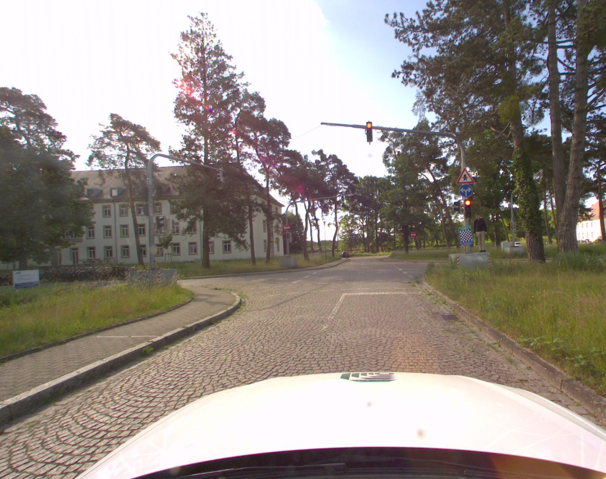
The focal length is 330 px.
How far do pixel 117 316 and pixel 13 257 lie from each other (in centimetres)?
2834

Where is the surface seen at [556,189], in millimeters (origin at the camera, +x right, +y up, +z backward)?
(11345, 2224, -12942)

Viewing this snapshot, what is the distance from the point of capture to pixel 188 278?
26.7 metres

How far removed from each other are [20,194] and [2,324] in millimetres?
25778

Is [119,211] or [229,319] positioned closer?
[229,319]

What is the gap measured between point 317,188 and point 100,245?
4466 cm

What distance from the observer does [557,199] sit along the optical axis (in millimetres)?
12875

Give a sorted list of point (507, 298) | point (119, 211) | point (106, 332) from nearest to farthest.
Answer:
point (507, 298)
point (106, 332)
point (119, 211)

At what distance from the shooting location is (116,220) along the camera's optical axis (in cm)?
6301

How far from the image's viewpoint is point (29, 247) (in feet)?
103

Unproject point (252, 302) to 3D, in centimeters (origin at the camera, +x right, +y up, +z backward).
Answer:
(-162, -216, -1177)

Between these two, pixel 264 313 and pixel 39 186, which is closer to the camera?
pixel 264 313

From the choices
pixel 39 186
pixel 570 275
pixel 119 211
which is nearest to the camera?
pixel 570 275

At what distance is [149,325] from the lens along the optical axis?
320 inches

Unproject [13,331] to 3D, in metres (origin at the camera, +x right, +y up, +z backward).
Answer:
(-5.05, -1.64, -6.91)

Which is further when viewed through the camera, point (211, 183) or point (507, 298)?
point (211, 183)

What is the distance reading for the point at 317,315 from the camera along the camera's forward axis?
7.80m

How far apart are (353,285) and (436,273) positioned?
11.5 feet

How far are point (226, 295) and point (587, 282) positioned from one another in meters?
12.3

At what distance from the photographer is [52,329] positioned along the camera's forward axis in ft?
24.0

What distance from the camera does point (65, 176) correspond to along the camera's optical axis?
32302 millimetres

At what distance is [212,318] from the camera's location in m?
8.69

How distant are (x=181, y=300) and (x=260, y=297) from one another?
2.95 meters
